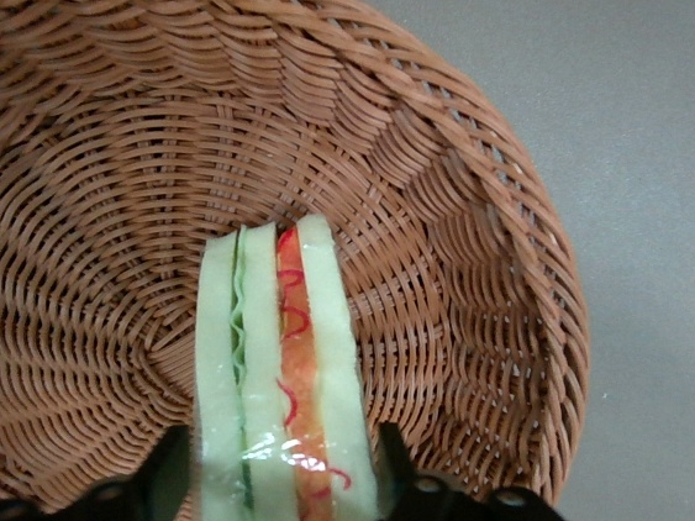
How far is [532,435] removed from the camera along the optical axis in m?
0.171

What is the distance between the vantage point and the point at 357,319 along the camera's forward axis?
194mm

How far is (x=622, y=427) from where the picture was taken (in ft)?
0.775

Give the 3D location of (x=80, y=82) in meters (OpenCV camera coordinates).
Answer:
(-0.092, -0.062, 0.164)

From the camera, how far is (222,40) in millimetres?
145

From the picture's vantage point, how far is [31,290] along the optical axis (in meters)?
0.192

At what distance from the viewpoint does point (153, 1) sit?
0.435ft

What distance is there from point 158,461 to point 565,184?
7.20 inches

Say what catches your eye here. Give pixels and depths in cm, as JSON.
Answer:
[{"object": "sandwich", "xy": [278, 346], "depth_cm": 14.6}, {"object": "round reddish-brown woven basket", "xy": [99, 137], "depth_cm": 17.9}]

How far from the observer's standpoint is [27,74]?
6.15 inches

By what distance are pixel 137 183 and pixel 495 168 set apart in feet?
0.432

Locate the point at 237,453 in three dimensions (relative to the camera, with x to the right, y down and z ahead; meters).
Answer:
(-0.031, 0.054, 0.134)

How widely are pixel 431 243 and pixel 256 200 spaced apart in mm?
71

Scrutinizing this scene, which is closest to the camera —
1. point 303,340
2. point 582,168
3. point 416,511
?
point 416,511

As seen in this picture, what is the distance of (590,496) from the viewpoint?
0.810ft

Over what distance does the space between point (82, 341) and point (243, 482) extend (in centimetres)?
10.9

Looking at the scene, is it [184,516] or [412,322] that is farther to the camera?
[184,516]

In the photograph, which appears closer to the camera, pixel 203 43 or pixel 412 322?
pixel 203 43
